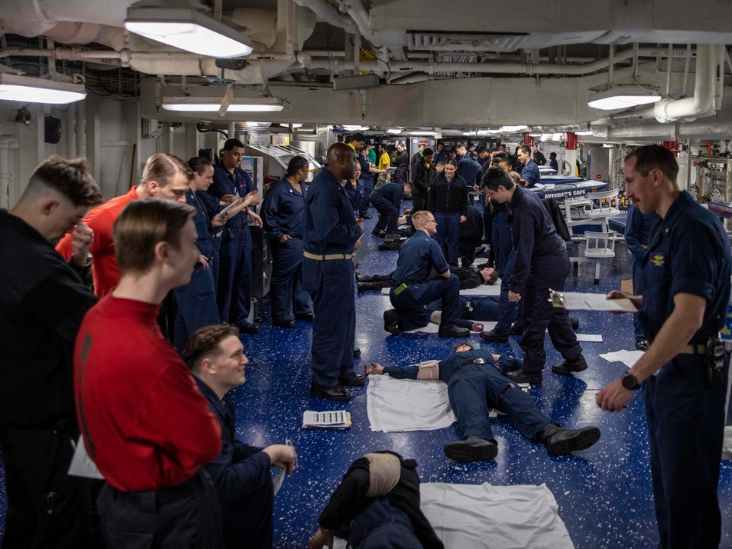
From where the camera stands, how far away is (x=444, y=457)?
4.49 m

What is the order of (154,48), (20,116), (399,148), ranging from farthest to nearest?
(399,148) → (20,116) → (154,48)

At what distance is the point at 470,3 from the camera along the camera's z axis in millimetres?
3992

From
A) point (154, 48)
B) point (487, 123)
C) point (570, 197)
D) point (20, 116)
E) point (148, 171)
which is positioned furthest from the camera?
point (570, 197)

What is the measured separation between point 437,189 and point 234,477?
7768 mm

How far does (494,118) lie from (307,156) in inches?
180

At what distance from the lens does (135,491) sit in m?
1.95

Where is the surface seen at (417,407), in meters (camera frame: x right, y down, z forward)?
(0.39, 1.00, 5.26)

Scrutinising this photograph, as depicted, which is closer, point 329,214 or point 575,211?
point 329,214

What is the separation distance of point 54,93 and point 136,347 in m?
3.70

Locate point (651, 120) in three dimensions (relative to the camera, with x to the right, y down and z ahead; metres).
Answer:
(3.85, -2.08, 9.44)

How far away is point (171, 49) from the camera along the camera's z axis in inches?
200

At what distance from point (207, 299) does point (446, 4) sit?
2806mm

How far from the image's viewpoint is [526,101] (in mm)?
8957

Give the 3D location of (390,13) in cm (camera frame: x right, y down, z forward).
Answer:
(14, -149, 399)

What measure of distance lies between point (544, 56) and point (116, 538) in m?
9.33

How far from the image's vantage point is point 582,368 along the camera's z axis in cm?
613

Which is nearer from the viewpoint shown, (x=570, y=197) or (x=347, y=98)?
(x=347, y=98)

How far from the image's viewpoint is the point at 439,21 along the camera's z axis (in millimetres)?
4000

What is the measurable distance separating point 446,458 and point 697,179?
14.4 m

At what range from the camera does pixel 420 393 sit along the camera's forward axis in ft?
18.1

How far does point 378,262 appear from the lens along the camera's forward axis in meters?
11.5

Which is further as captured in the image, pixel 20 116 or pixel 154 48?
pixel 20 116
